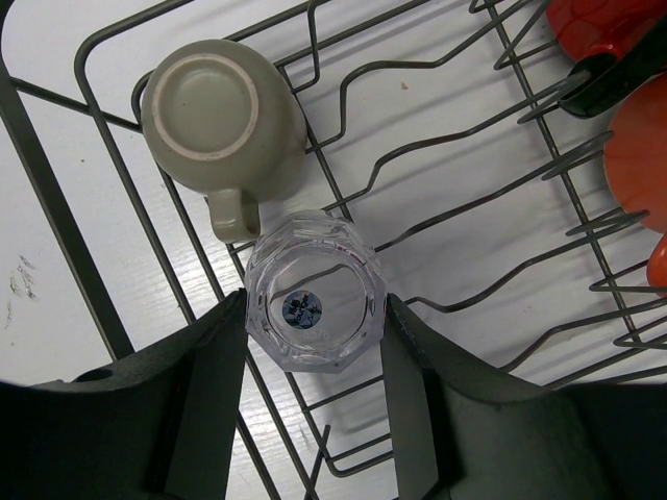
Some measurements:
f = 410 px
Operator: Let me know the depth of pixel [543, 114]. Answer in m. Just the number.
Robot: 0.219
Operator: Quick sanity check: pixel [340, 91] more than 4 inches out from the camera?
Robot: Yes
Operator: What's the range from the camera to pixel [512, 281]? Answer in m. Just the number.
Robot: 0.230
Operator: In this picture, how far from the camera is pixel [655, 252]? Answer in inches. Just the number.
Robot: 7.4
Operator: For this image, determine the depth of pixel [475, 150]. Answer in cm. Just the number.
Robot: 22.7
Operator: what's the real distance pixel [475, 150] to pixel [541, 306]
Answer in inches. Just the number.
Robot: 3.8
